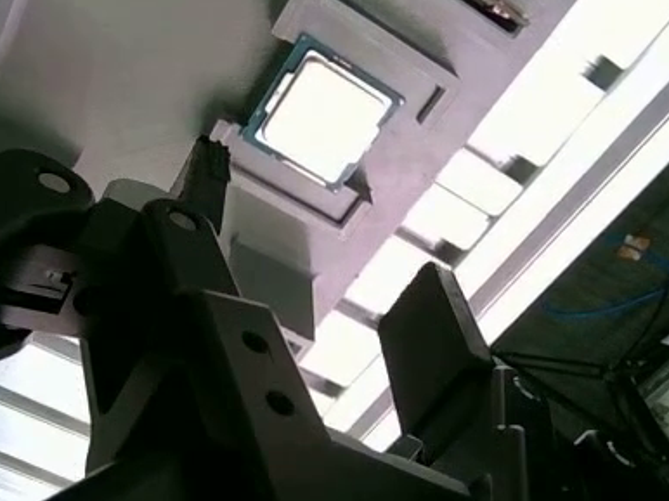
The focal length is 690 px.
If I'm looking through this camera, how far away is the cpu? Not visible? Then just say "N/A".
Answer:
Approximately 8.4 inches.
